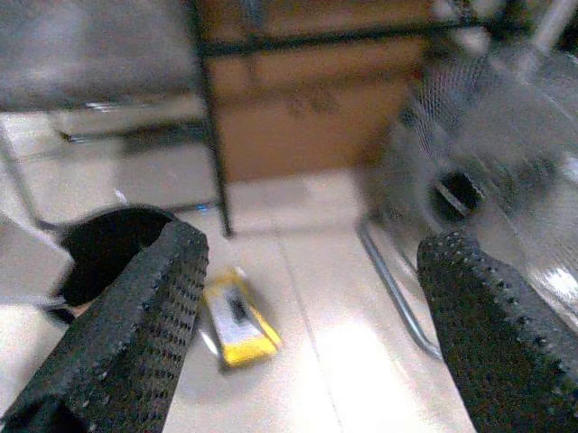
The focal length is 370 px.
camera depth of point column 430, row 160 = 27.5 in
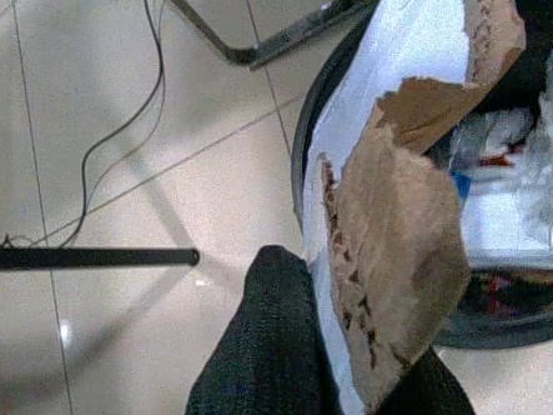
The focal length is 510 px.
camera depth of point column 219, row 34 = 31.8 in
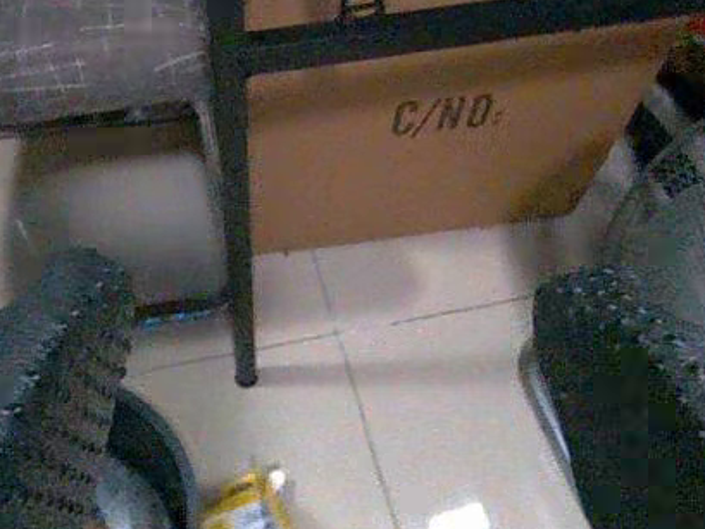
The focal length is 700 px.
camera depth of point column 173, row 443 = 21.6 in
